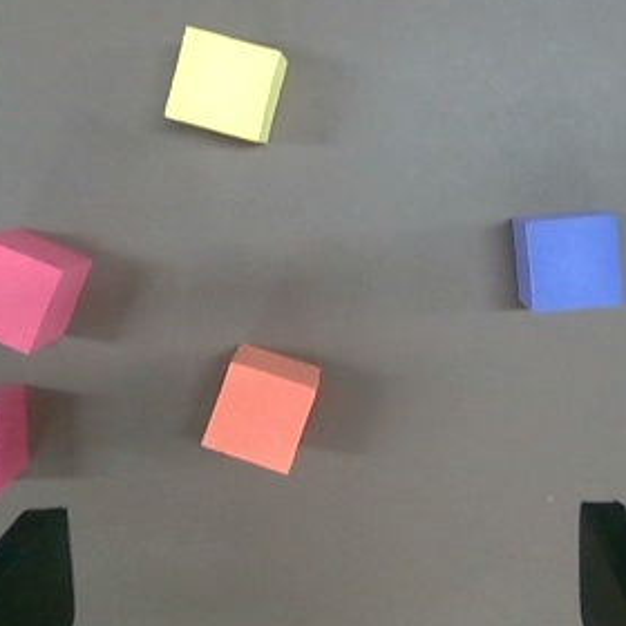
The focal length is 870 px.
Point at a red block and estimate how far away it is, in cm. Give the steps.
Pixel: (271, 390)
Endpoints: (220, 393), (305, 421)
Size in pixels = √((305 - 220)² + (421 - 393)²) = 89 px
Real size ≈ 5.8 cm
Distance = focal length · real size / size in pixels = 870 · 5.8 / 89 = 56.7 cm
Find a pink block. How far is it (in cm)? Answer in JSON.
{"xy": [16, 296], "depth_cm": 55.9}
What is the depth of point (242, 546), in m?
0.630
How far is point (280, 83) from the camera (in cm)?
60.3
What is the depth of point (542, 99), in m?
0.615
